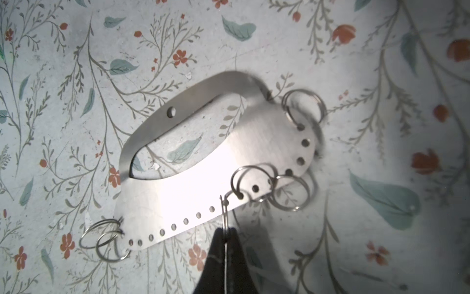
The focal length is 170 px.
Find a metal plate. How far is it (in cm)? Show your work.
Location: (155, 204)
Edges: (121, 192), (284, 112)
Apparent size = sqrt((284 - 121)**2 + (192 - 112)**2) = 182 px
Actual size ~ 13.4 cm
Distance from the camera = focal length * actual size / apparent size = 170 * 13.4 / 182 = 12.5 cm
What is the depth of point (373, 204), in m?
0.087
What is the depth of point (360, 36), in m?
0.096
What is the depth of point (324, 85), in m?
0.099
